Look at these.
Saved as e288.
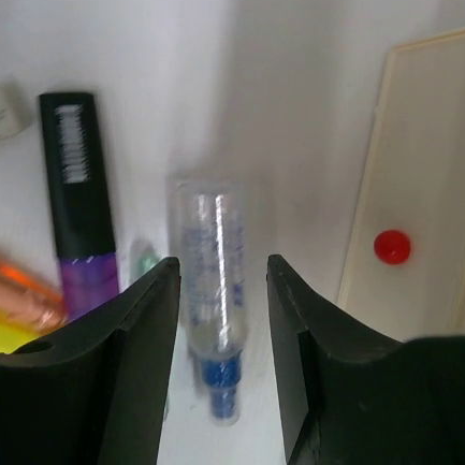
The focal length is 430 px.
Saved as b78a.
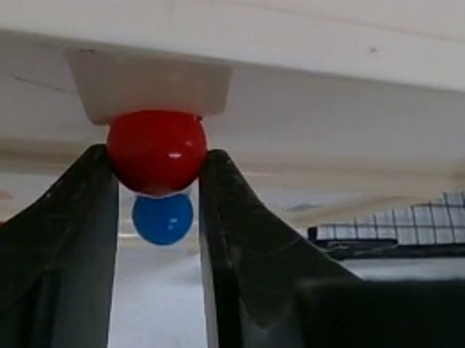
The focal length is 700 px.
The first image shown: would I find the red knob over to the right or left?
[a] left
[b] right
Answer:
[b] right
